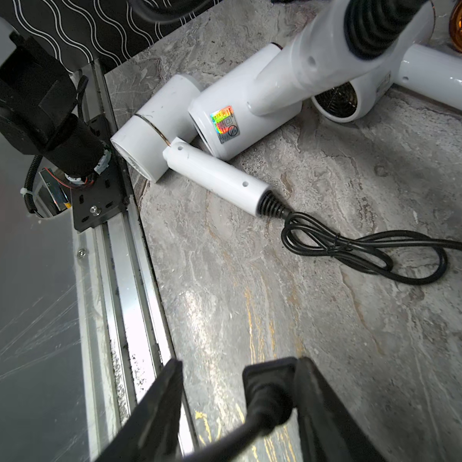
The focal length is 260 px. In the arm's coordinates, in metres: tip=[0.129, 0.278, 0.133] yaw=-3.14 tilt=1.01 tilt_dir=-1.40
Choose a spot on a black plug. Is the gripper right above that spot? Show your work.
Black plug: at (268, 383)
Going straight down, the gripper lands at: (244, 374)
Error right in the picture ~ 0.010 m
Error up in the picture ~ -0.003 m
Picture right, in the arm's axes = (cos(yaw), sin(yaw)) = (cos(-3.14), sin(-3.14)) = (-1.000, -0.002)
Picture up, in the arm's axes = (-sin(yaw), cos(yaw)) = (0.002, -1.000)
Move = error right * picture right + error up * picture up = 0.010 * (-1.000, -0.002) + (-0.003) * (0.002, -1.000) = (-0.010, 0.003) m
New position = tip + move = (0.129, 0.278) + (-0.010, 0.003) = (0.119, 0.281) m
Length of the move = sqrt((-0.010)**2 + 0.003**2) = 0.010 m
Lined up (within 0.02 m)? 0.010 < 0.02, so yes
